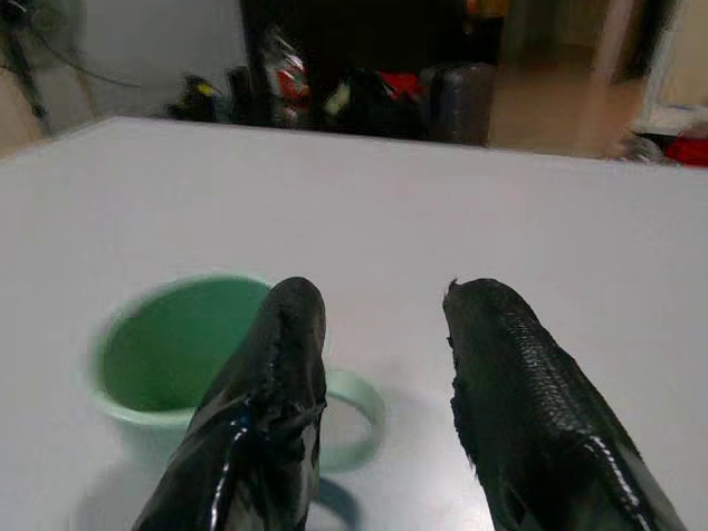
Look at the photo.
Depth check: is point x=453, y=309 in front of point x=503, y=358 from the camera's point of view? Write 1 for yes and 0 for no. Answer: 0
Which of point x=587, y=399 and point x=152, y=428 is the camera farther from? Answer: point x=152, y=428
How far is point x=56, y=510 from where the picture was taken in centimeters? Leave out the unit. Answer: 20.7
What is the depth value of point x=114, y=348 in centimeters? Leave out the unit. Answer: 19.1
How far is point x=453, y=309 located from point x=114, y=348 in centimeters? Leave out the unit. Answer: 15.9
